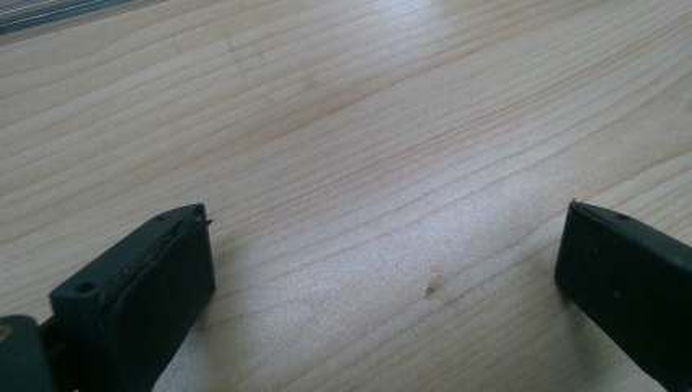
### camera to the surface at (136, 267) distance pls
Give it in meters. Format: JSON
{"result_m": 0.061}

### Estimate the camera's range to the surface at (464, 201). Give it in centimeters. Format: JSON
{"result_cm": 10.8}

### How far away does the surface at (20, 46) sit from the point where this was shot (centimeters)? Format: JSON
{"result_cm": 13.8}

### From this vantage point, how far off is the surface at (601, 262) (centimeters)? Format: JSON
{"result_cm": 7.3}

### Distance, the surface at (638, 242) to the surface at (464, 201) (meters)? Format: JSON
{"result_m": 0.047}

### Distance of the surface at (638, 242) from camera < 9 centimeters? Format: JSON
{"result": true}

